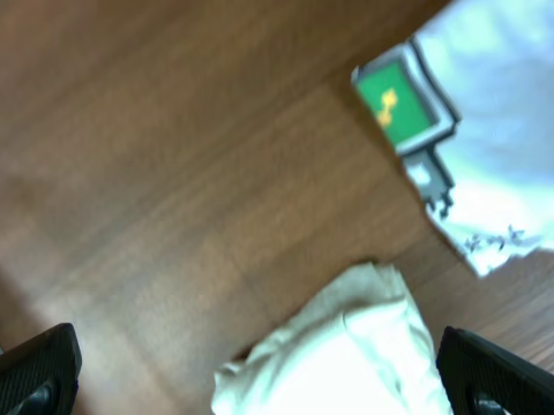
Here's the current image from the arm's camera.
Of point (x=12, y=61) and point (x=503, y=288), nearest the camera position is point (x=503, y=288).
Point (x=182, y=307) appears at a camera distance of thirty-one centimetres.
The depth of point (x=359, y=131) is twenty-nine centimetres.
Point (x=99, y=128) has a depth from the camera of thirty-two centimetres.
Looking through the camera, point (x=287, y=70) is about thirty centimetres away.
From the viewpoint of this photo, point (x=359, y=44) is thirty centimetres away.
